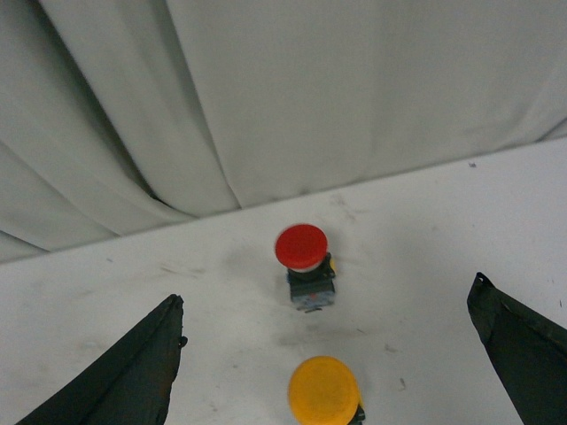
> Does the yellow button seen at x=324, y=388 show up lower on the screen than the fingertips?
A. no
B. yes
B
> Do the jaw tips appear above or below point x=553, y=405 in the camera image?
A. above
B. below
A
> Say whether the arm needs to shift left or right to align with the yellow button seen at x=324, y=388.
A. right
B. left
A
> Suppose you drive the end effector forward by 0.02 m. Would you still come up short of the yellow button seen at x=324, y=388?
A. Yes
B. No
A
